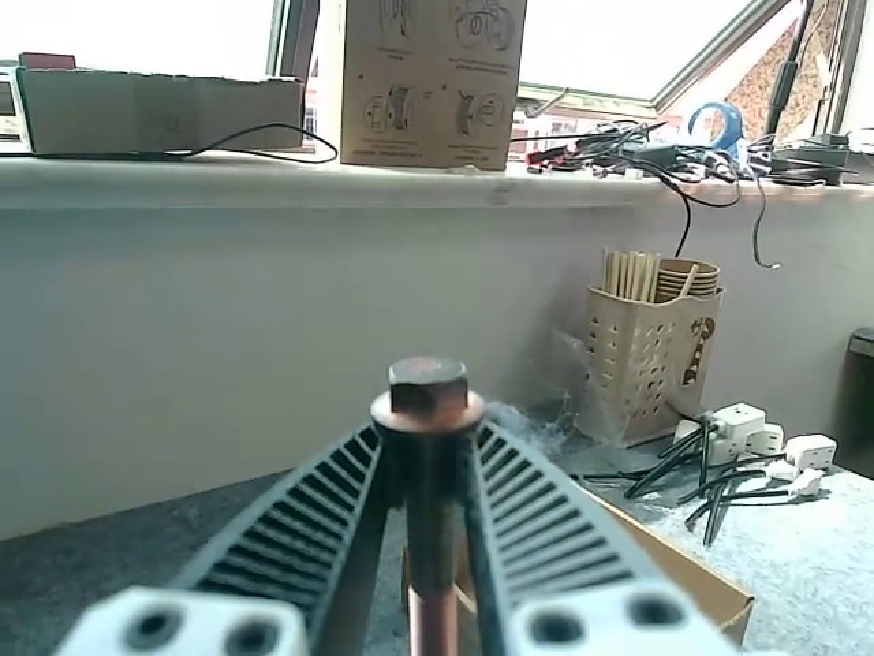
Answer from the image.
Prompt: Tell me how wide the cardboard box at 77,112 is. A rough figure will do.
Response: My estimate is 5 cm.

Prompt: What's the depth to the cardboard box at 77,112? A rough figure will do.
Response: It's roughly 40 cm from the lens.

